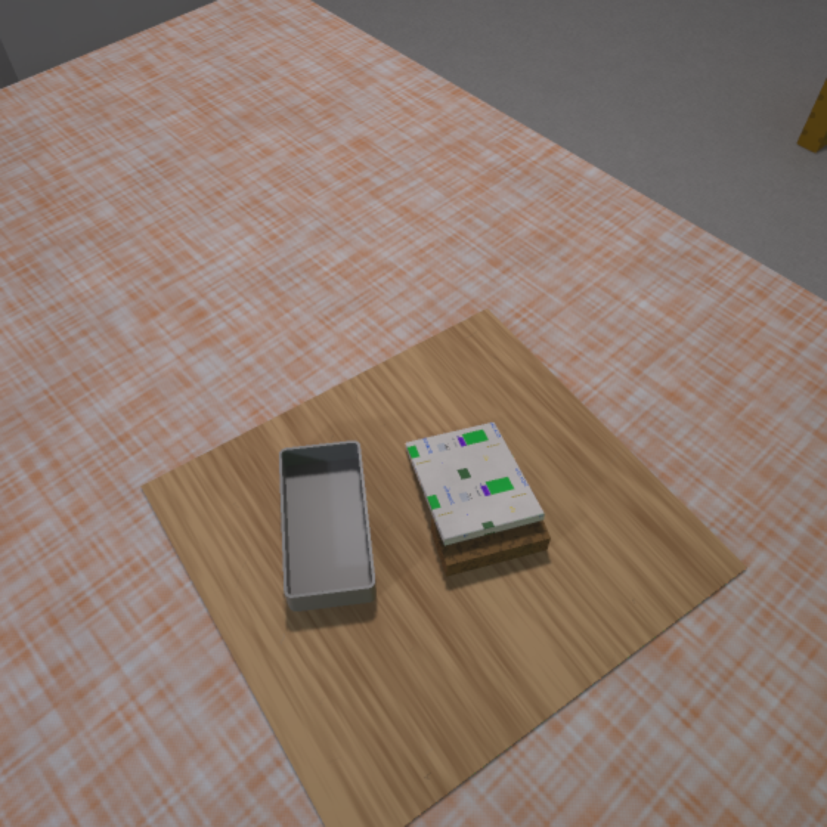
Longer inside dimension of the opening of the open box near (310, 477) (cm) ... 10.4
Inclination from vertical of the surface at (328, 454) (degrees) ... 2
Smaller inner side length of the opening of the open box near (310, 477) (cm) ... 5.2
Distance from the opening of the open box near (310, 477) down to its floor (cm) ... 2.0
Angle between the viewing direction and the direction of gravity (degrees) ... 36
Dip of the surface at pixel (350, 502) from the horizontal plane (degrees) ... 0
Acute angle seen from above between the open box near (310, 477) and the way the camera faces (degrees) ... 8
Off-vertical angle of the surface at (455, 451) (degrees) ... 76
